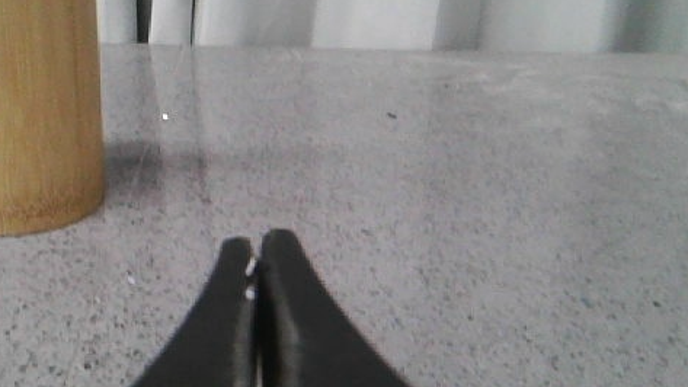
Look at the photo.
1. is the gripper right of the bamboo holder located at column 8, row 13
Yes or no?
Yes
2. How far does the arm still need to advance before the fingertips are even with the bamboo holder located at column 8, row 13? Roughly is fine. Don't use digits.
Twenty centimetres
